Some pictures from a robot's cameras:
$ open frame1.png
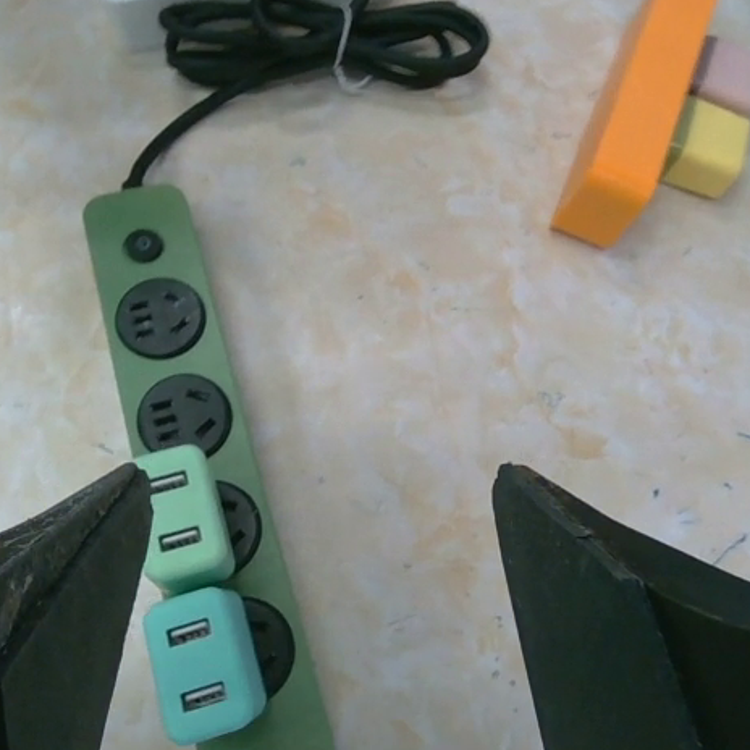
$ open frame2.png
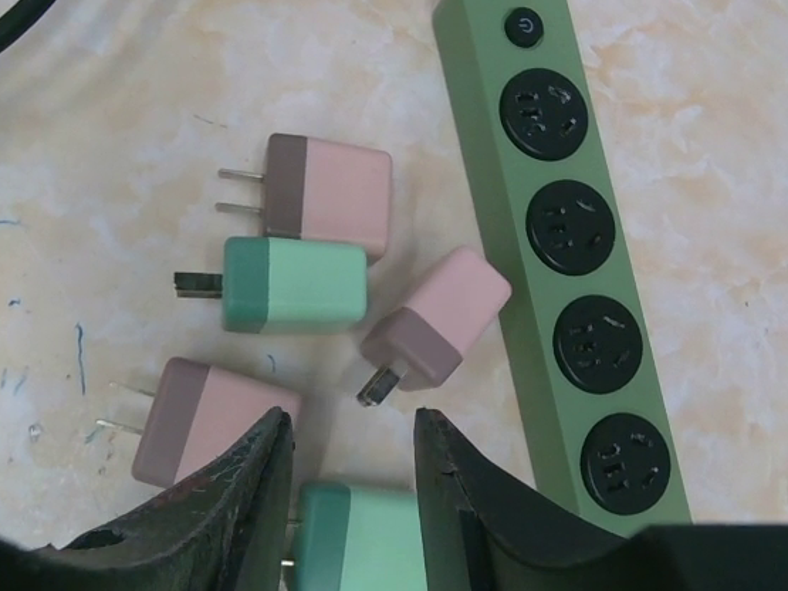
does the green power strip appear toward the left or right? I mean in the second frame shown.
right
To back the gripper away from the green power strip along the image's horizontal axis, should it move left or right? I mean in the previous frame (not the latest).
right
